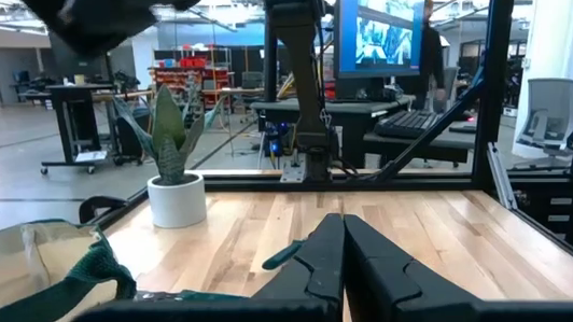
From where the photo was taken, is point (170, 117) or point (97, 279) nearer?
point (97, 279)

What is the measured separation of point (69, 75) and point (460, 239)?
4258 mm

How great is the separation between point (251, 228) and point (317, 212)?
0.133 meters

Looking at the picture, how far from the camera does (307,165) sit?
2.573 feet

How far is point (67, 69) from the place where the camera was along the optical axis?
3775 mm

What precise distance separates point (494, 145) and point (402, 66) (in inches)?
31.33

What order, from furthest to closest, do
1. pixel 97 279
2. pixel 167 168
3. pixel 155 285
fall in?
1. pixel 167 168
2. pixel 155 285
3. pixel 97 279

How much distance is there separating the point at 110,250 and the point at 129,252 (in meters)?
0.355

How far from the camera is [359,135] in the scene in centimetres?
107.9

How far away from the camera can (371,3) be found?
1160mm

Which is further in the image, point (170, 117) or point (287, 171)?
point (287, 171)

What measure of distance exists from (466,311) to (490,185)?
0.827m

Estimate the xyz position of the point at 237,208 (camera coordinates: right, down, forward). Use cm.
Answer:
(-9.5, 9.3, 69.1)

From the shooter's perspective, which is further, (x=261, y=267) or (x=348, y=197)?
(x=348, y=197)

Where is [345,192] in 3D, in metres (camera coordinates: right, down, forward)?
(0.130, 0.069, 0.761)

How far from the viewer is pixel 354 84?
1.250 meters

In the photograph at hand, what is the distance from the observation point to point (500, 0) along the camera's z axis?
63.4cm

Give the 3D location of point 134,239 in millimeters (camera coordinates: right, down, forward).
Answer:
(-246, 128, 578)

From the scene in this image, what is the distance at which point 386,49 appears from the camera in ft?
4.279

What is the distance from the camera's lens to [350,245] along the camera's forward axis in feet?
0.278

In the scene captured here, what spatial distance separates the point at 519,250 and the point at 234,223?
0.459 m

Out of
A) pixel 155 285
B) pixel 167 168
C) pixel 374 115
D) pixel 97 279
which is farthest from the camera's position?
pixel 374 115

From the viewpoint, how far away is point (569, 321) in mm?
33
